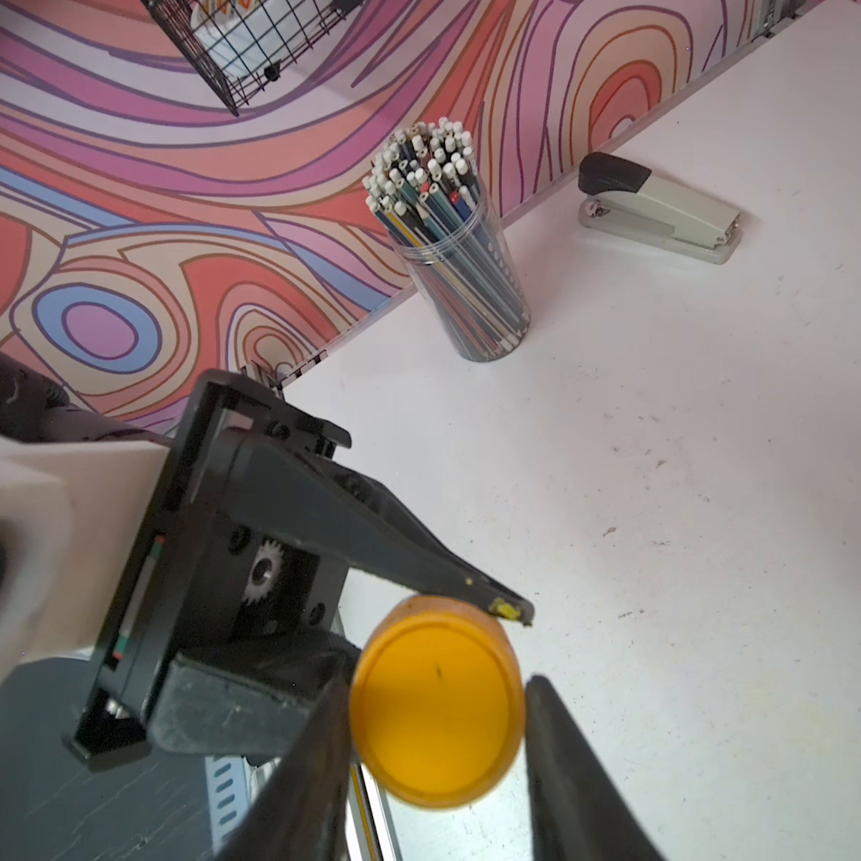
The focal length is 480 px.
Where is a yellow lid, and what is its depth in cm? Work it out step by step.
Position in the image: (438, 704)
Edge pixels: (350, 702), (524, 702)
Size in the image = 524 − 350 = 174 px
True size ≈ 3.2 cm
Distance = focal length × true size / size in the image = 480 × 3.2 / 174 = 8.8 cm
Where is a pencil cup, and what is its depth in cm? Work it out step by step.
Position in the image: (461, 270)
Edge pixels: (435, 308), (515, 269)
Size in the image = √((515 − 435)² + (308 − 269)²) = 89 px
True size ≈ 7.8 cm
Distance = focal length × true size / size in the image = 480 × 7.8 / 89 = 42.1 cm
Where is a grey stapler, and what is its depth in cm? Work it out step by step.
Position in the image: (638, 207)
Edge pixels: (578, 184), (740, 233)
Size in the image = √((740 − 578)² + (233 − 184)²) = 169 px
True size ≈ 14.6 cm
Distance = focal length × true size / size in the image = 480 × 14.6 / 169 = 41.5 cm
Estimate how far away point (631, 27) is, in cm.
51.3
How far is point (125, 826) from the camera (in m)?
0.423
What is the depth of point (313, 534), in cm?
12.1
